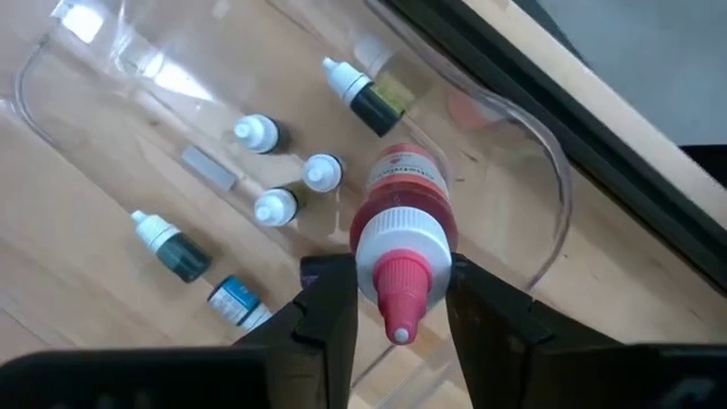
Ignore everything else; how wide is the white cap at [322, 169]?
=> roughly 1.7 centimeters
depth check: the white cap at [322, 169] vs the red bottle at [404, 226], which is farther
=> the white cap
